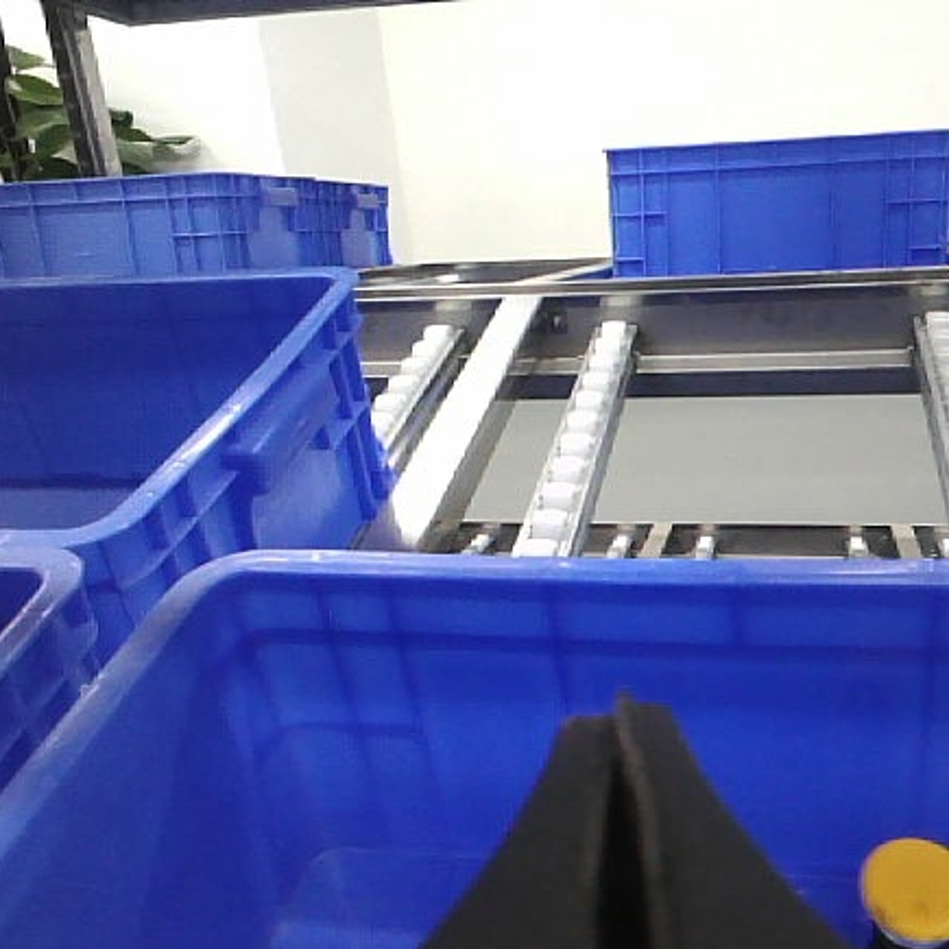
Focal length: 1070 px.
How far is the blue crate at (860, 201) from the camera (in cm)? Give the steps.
True size ~ 42.7 cm
Edge pixels: (611, 214), (946, 196)
Apparent size = sqrt((946 - 611)**2 + (214 - 196)**2) = 335 px
Distance = focal length * true size / apparent size = 1070 * 42.7 / 335 = 136.4 cm
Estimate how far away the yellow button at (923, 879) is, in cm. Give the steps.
True size ~ 3.7 cm
Edge pixels: (895, 937), (941, 845)
Apparent size = sqrt((941 - 895)**2 + (937 - 845)**2) = 103 px
Distance = focal length * true size / apparent size = 1070 * 3.7 / 103 = 38.4 cm
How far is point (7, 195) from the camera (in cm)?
152.2
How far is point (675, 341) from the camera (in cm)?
107.2
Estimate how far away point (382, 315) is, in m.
1.098
